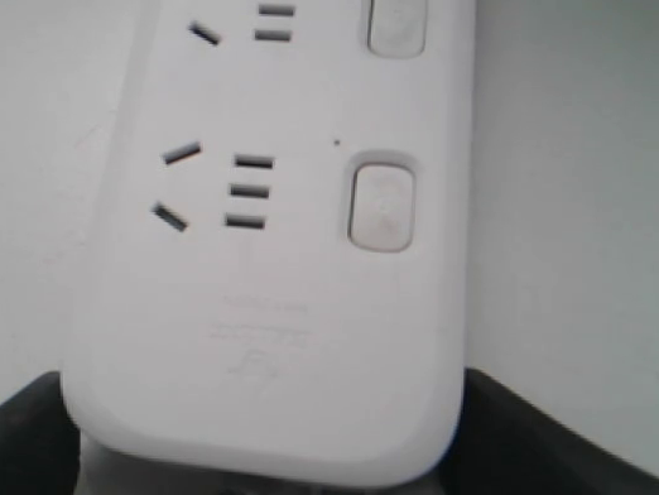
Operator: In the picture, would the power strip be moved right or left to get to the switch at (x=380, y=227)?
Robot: Right
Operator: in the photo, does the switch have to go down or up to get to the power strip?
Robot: Down
